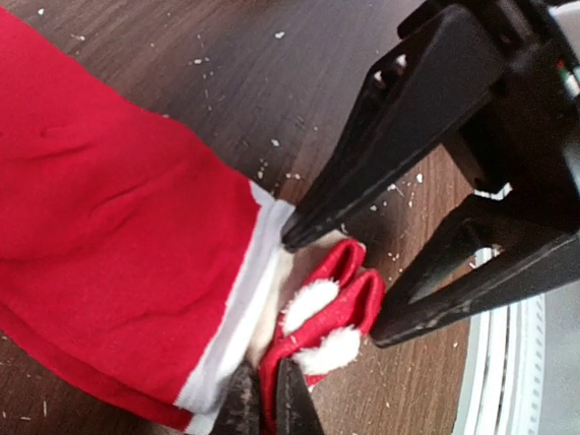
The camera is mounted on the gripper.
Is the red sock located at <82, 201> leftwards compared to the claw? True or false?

True.

